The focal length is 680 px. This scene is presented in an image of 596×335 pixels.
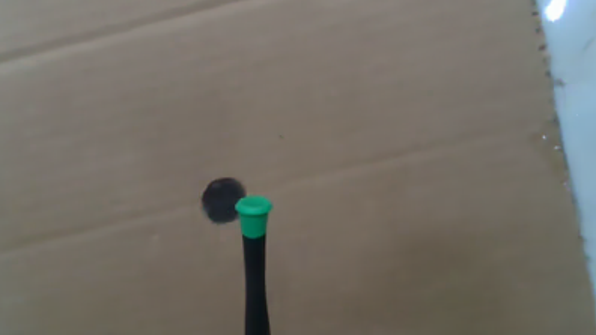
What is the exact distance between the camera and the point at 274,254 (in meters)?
0.326

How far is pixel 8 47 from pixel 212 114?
10.0 cm

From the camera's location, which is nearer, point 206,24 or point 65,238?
point 206,24

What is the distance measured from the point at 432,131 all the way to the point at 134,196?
0.470 feet

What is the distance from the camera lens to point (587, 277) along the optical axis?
32.5cm

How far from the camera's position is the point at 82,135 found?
1.045 ft

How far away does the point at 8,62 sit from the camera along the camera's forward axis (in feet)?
1.028

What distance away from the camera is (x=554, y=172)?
0.316 m

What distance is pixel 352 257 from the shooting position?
0.325m

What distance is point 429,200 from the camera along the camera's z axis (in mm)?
319

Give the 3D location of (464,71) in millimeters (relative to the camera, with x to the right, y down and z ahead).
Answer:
(74, -43, 308)

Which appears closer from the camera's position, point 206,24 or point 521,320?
point 206,24

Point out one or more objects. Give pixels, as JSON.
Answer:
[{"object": "green-tipped stick", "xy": [253, 271]}]

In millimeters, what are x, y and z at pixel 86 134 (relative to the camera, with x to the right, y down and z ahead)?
(-100, -16, 318)

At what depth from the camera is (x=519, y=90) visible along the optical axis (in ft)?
1.016

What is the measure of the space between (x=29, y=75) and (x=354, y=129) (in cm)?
15.4
